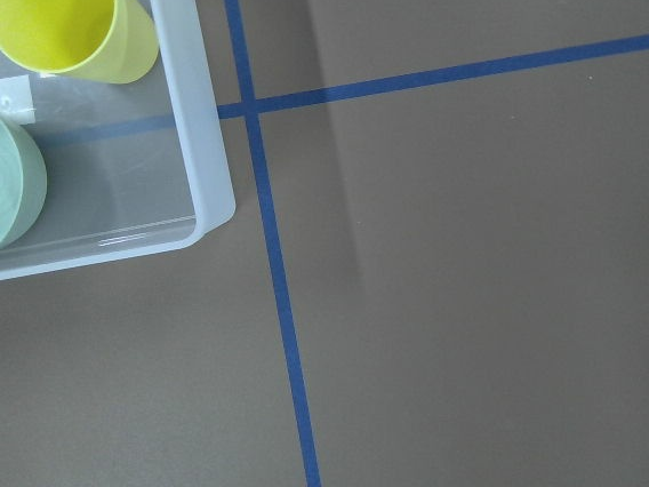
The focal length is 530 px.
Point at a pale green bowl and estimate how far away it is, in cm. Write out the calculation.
Pixel: (24, 181)
Edges: (23, 129), (23, 233)
Span in the image = 233 - 129 = 104 px
Physical span ≈ 7.1 cm
Depth = focal length × physical span / span in the image = 530 × 7.1 / 104 = 36.2 cm
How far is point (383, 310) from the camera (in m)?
0.38
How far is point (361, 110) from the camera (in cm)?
37.5
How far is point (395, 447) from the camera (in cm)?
38.7
